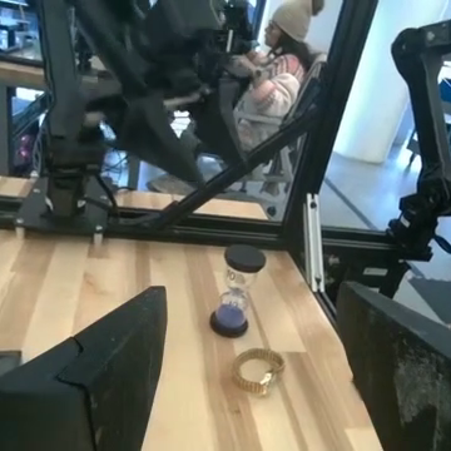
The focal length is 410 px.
Would moving the gripper 0.2 m in its pointing direction leave it still before the cylinder near (241, 295)?
yes
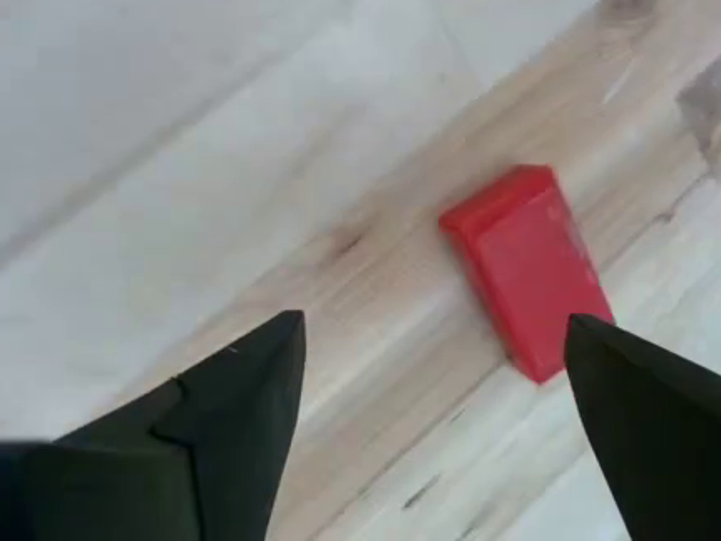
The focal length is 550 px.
Would moving the gripper 0.03 m in its pointing direction leave it still before the red block?
yes
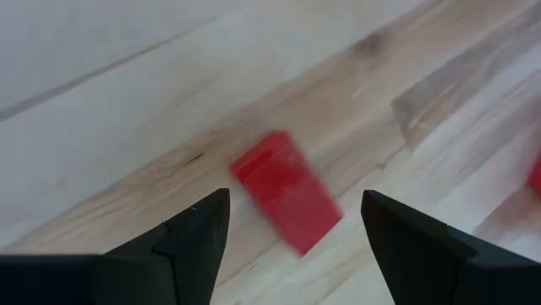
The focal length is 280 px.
Would moving the gripper 0.09 m in its pointing direction leave it still before the small red block?
no
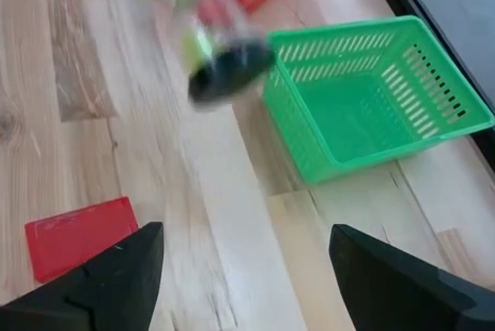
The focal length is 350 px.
Would moving the gripper 0.2 m in its pointing direction leave it still before the red block?
no
